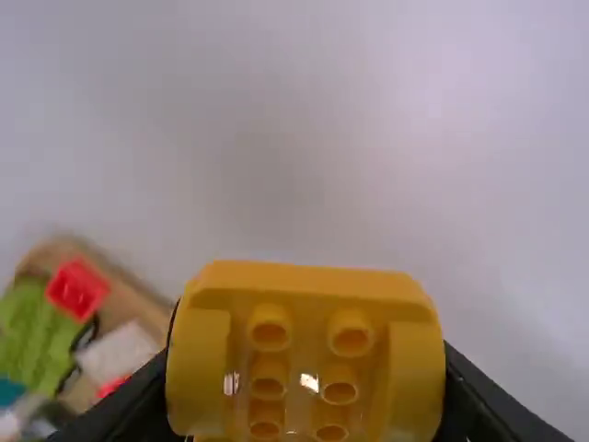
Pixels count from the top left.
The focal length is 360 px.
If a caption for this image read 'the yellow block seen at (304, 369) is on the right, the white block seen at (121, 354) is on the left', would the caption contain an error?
no
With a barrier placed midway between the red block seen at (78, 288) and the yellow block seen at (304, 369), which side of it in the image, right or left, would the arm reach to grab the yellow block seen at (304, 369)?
right
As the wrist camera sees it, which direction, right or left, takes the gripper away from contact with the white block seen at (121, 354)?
right
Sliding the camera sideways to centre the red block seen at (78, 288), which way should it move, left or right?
left
